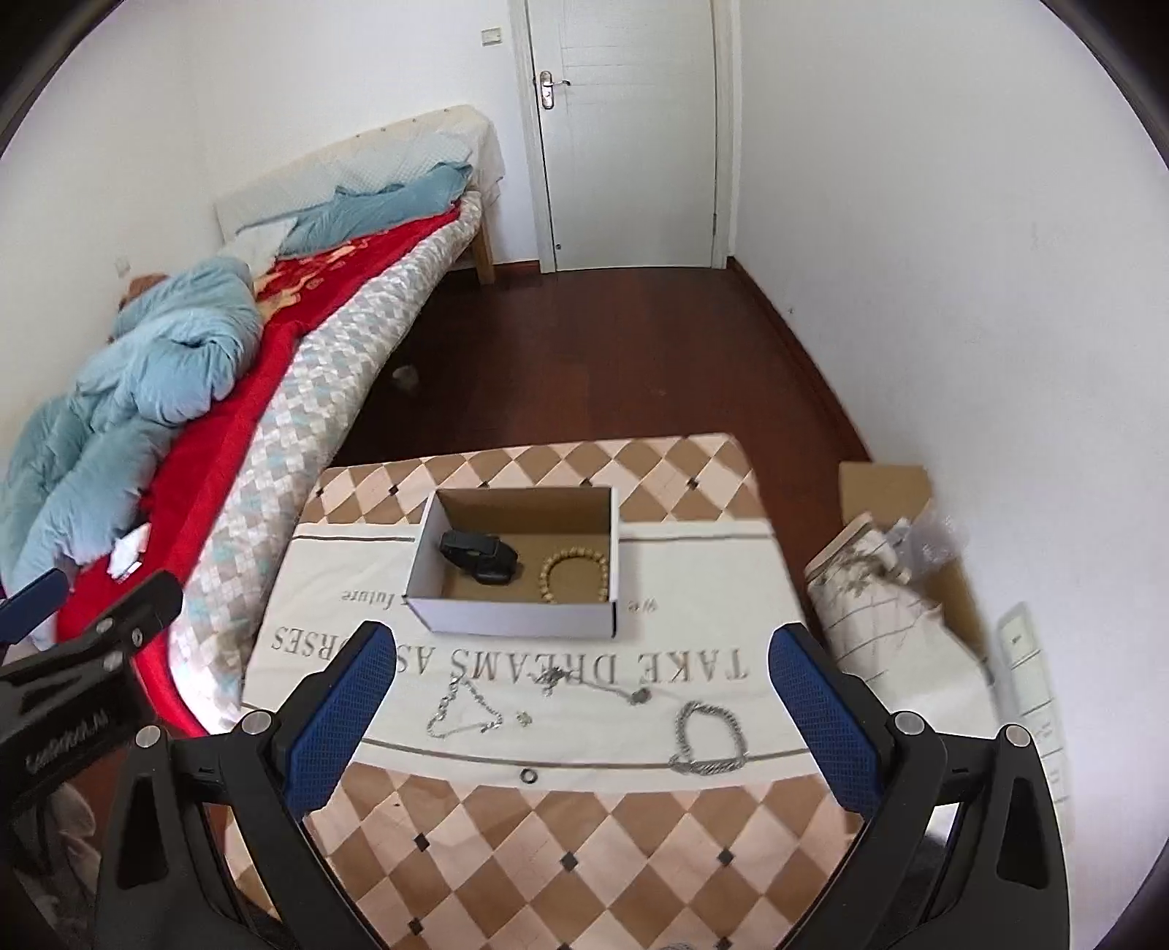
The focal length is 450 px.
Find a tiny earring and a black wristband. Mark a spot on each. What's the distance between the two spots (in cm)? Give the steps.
Tiny earring: pixel (521, 718), depth ≈ 34.9 cm
Black wristband: pixel (479, 557), depth ≈ 41.5 cm
Difference across the image ≈ 13.8 cm
Depth difference = 41.5 - 34.9 = 6.6 cm
Distance = √(difference across the image² + depth difference²) = √(13.8² + 6.6²) = 15.3 cm
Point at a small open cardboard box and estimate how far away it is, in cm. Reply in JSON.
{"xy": [512, 618], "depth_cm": 36.8}
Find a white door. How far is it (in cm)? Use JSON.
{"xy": [622, 132], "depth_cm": 151.4}
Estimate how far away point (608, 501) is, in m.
0.432
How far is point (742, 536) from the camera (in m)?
0.454
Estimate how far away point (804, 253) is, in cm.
122.2
